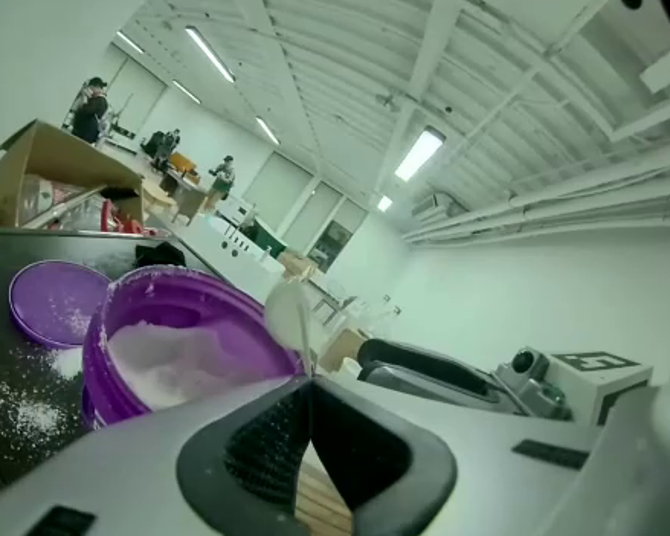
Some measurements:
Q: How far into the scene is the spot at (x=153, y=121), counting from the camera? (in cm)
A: 326.6 cm, roughly.
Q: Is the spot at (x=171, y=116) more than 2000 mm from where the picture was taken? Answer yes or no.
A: Yes.
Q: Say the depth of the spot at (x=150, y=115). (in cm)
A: Around 319.4 cm.
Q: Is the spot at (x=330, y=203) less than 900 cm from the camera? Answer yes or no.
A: Yes.
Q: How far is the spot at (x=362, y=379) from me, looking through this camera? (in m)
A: 0.116 m or so.
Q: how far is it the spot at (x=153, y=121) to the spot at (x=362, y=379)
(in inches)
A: Straight line: 221.0 in.
